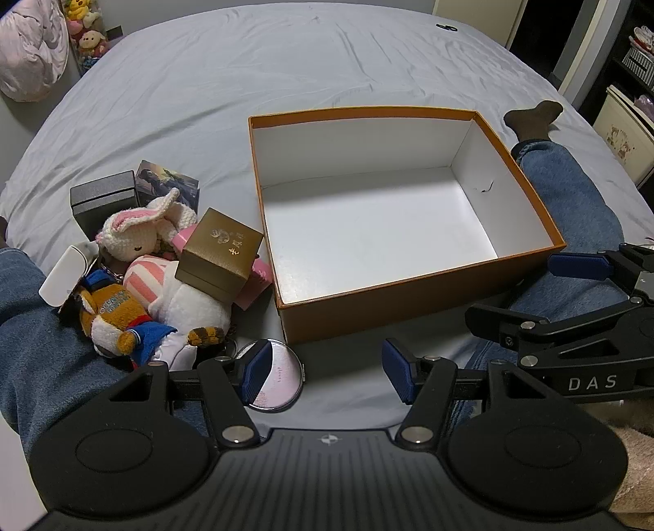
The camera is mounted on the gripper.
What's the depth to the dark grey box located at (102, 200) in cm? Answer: 22.6 cm
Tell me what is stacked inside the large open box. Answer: Nothing is stacked inside the large open box; it is empty.
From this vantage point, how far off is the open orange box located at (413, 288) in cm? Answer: 23.2 cm
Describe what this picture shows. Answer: A person in jeans sits on a bed with a large empty box and a pile of plush toys and small boxes between their legs, with black grippers in the foreground.
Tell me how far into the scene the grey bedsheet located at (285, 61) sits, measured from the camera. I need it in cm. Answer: 58.9 cm
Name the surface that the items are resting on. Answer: A bed with a pale grey sheet
